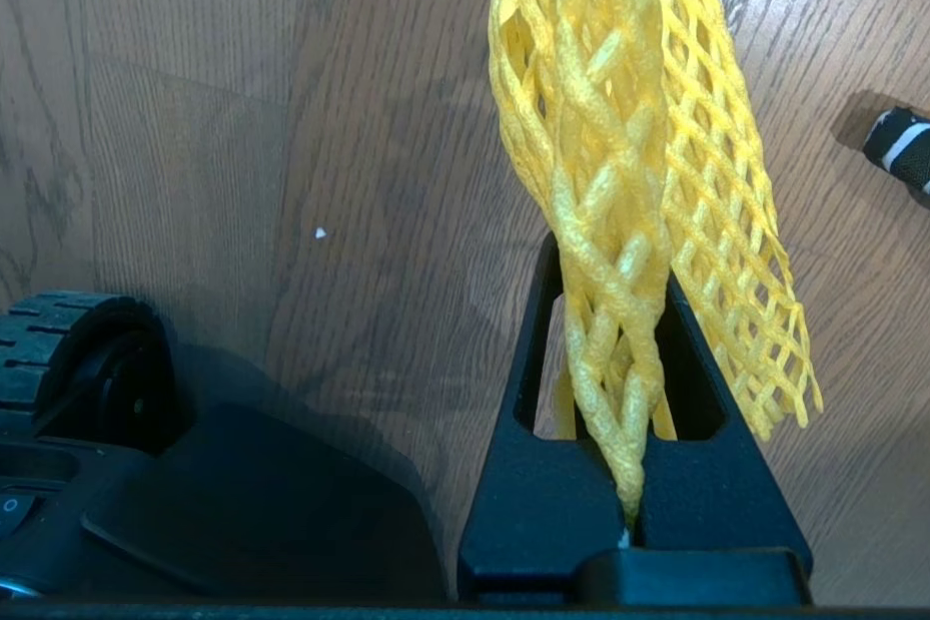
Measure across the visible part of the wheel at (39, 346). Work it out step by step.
True size ≈ 6.1 cm
Endpoints: (13, 306), (66, 389)
Apparent size = sqrt((66 - 13)^2 + (389 - 306)^2) = 98 px
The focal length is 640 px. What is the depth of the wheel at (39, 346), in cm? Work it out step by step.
Distance from the camera = focal length * true size / apparent size = 640 * 6.1 / 98 = 39.8 cm
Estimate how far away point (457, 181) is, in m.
0.425
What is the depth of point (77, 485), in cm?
31.1
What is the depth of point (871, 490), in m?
0.528
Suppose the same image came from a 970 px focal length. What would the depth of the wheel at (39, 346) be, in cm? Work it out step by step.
Distance from the camera = focal length * true size / apparent size = 970 * 6.1 / 98 = 60.4 cm
